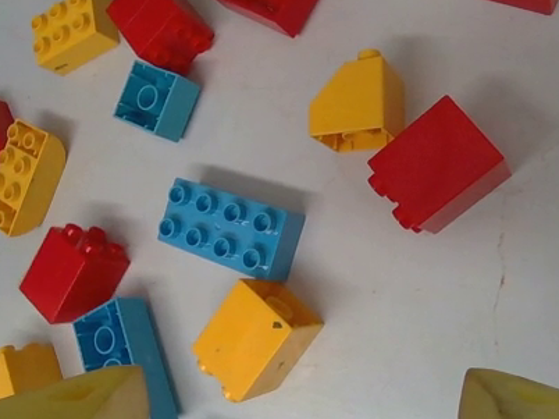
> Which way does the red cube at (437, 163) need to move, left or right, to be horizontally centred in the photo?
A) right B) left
B
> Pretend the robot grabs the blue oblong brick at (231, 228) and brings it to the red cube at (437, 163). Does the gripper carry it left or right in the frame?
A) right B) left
A
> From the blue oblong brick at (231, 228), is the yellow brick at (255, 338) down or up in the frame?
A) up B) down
B
